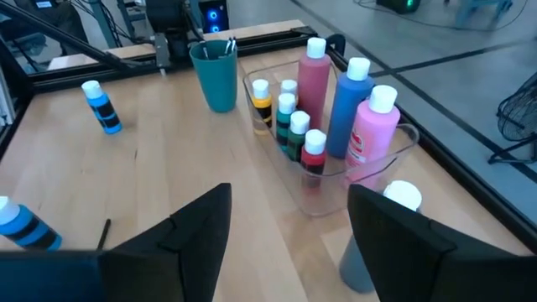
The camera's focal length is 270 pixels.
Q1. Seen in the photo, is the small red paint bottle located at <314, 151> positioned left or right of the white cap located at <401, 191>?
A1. left

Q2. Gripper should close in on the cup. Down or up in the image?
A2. up

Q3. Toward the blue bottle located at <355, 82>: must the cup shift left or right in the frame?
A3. right

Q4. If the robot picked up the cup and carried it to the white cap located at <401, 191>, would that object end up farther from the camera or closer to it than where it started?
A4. closer

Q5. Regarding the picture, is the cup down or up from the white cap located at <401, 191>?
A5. up

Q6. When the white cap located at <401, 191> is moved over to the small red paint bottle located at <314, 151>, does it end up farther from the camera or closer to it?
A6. farther

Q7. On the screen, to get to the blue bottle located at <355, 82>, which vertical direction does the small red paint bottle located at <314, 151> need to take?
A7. up

